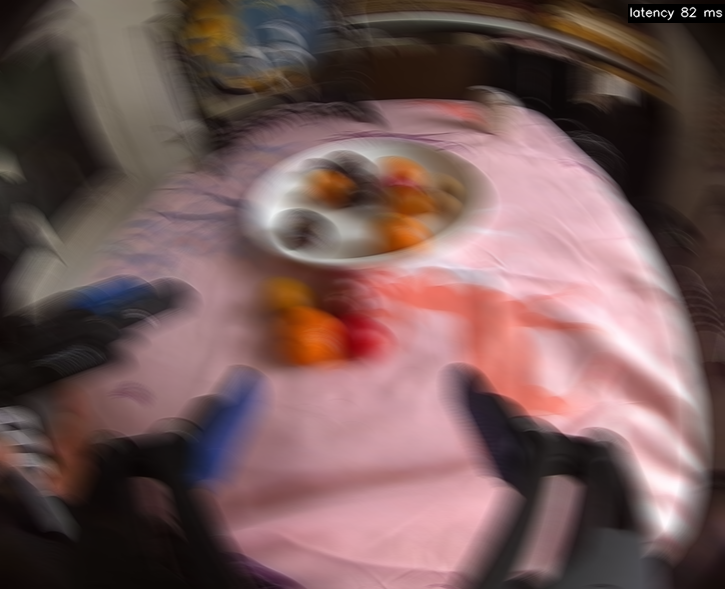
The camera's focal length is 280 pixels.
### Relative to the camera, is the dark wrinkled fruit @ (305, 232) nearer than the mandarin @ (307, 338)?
No

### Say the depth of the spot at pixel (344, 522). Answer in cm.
12.4 cm

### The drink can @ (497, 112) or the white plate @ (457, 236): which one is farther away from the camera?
The drink can

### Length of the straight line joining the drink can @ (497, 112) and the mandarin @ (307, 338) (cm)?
49.7 cm

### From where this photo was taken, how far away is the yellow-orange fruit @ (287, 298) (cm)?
21.1 cm

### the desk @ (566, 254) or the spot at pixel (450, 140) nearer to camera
The desk @ (566, 254)

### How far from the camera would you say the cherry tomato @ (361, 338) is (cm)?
18.6 cm

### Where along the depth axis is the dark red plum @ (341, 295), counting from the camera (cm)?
20.1 cm

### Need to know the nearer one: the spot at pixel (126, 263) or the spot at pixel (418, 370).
The spot at pixel (418, 370)

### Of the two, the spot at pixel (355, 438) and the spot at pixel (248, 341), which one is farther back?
The spot at pixel (248, 341)

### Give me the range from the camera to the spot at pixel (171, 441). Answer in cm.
6.1 cm

